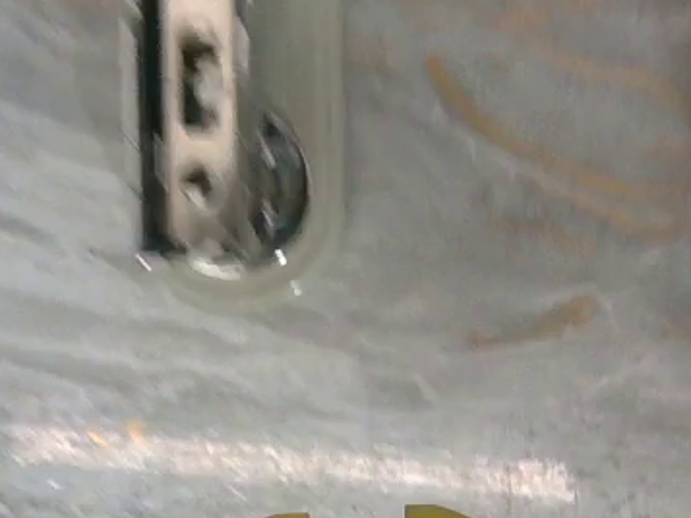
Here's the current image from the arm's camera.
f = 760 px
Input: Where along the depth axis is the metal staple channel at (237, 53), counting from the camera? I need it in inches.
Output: 3.9 in
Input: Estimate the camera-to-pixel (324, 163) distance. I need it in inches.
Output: 5.1 in
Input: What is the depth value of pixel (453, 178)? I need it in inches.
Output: 5.1 in
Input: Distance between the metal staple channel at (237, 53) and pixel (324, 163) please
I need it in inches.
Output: 1.3 in
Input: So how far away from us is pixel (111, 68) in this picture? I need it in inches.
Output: 5.1 in
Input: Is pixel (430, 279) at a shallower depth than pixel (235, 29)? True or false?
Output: false
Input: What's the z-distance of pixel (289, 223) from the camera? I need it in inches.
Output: 5.1 in
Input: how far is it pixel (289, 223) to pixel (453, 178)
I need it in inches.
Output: 1.2 in
